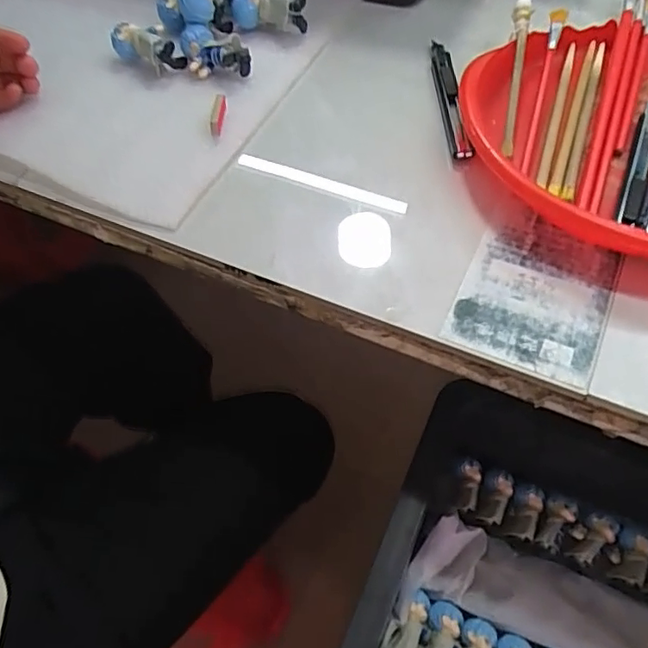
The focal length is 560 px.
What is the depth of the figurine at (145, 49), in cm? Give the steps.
Edges: (110, 32), (187, 64)
Physical size across the line of sight ≈ 6.7 cm
Size in the image = √((187 − 110)² + (64 − 32)²) = 83 px
Distance = focal length × physical size / size in the image = 560 × 6.7 / 83 = 45.2 cm
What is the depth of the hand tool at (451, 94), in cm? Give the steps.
Edges: (435, 41), (464, 161)
Physical size across the line of sight ≈ 9.3 cm
Size in the image = √((464 − 435)² + (161 − 41)²) = 123 px
Distance = focal length × physical size / size in the image = 560 × 9.3 / 123 = 42.3 cm
